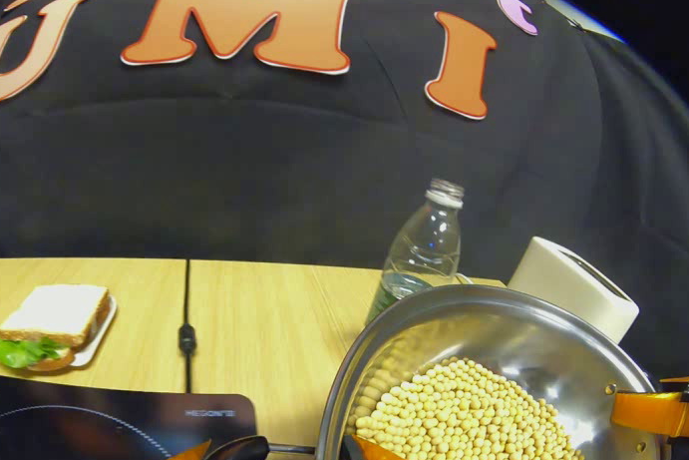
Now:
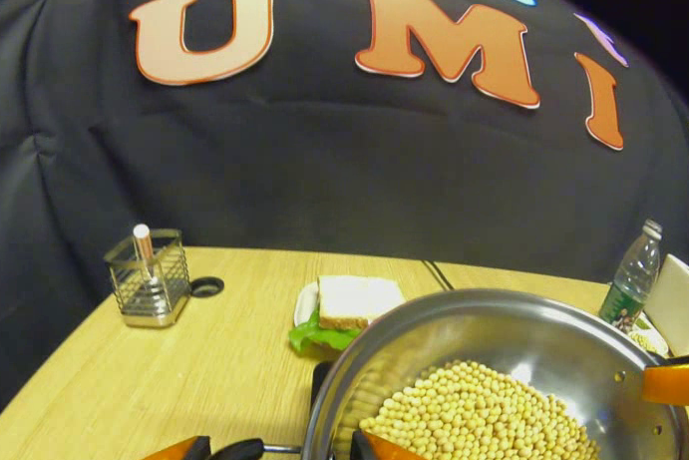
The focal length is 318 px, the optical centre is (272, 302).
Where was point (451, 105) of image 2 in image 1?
[226, 84]
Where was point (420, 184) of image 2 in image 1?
[188, 175]
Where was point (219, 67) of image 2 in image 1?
[12, 86]
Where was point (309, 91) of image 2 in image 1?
[80, 95]
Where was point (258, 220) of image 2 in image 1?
[44, 227]
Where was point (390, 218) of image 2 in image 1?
[160, 215]
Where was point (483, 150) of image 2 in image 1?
[265, 129]
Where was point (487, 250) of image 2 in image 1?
[283, 243]
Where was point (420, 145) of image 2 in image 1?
[186, 133]
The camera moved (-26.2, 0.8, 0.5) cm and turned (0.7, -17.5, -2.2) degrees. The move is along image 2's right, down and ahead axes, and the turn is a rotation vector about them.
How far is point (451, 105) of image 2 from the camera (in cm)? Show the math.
Same point in image 1: (226, 84)
Lens distortion: too large to triangulate
Depth by eye ≈ 40.5 cm
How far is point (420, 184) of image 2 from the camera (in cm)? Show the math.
Same point in image 1: (188, 175)
Lens distortion: too large to triangulate
Depth by eye ≈ 52.7 cm
